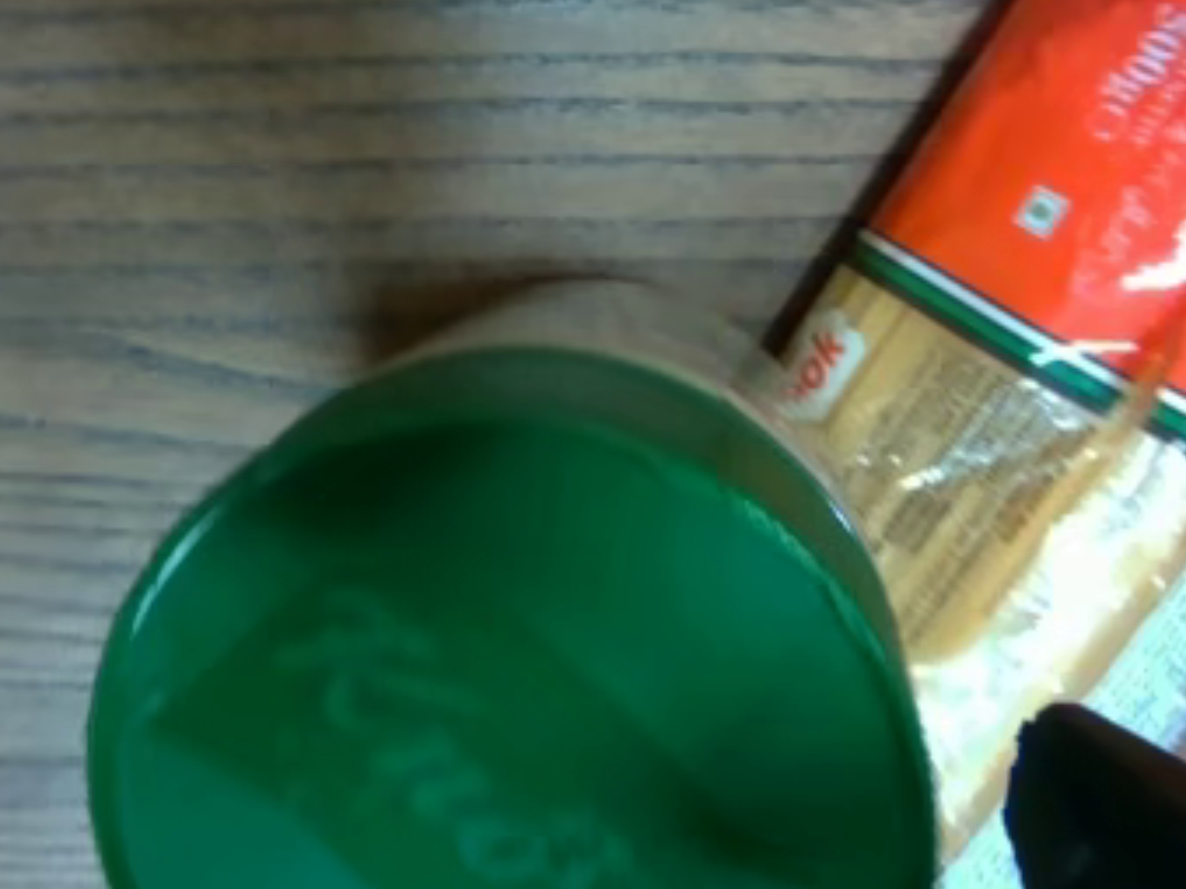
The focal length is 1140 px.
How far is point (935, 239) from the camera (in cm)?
14.9
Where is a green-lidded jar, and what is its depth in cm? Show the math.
Location: (505, 729)
Edge pixels: (117, 630), (893, 630)
Size in pixels = 893 − 117 = 776 px
Physical size ≈ 5.9 cm
Distance from the camera = focal length × physical size / size in pixels = 1140 × 5.9 / 776 = 8.7 cm
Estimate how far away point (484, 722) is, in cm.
8.4
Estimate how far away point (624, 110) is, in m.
0.16
